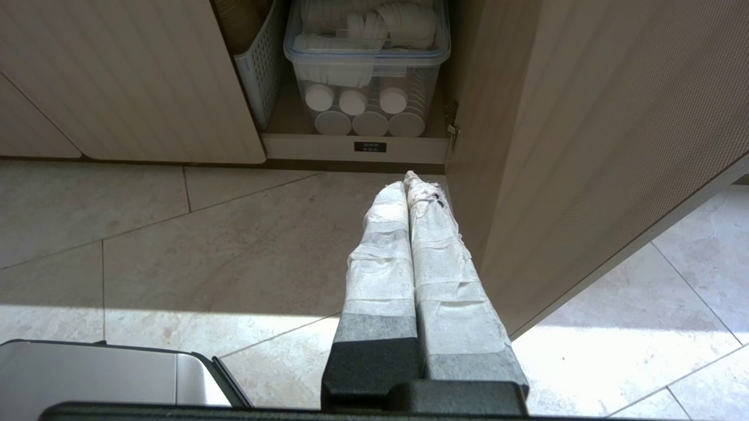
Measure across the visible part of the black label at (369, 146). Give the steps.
Actual size ≈ 6.9 cm
Opposite edges: (354, 146), (386, 147)
Size in pixels = sqrt((386 - 354)^2 + (147 - 146)^2) = 32 px
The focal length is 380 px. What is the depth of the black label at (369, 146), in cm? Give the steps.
Depth = focal length * actual size / size in pixels = 380 * 6.9 / 32 = 81.9 cm
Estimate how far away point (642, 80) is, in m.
0.254
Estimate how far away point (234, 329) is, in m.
0.705
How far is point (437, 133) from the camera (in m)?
0.823
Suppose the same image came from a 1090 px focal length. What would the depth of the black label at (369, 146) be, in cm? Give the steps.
Depth = focal length * actual size / size in pixels = 1090 * 6.9 / 32 = 235.0 cm
